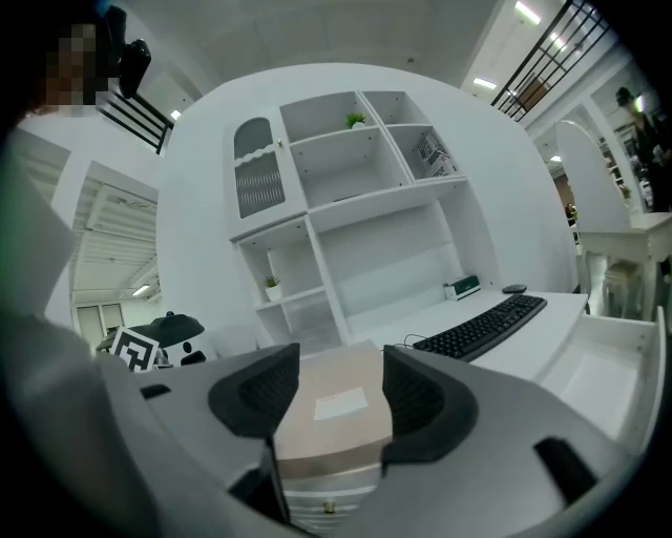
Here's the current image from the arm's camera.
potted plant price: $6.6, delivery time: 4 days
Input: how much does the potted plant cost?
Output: $6.6
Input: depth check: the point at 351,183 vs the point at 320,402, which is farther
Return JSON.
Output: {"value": "point at 351,183"}
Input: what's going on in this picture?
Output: a fisheye view from a gripper shows its two dark jaws in front of a white desk with shelves, a black keyboard, small potted plants and an open drawer.
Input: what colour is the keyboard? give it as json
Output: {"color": "black"}
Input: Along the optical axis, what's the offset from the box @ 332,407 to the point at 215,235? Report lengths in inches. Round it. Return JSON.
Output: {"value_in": 25}
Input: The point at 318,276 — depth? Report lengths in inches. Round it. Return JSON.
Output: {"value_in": 31}
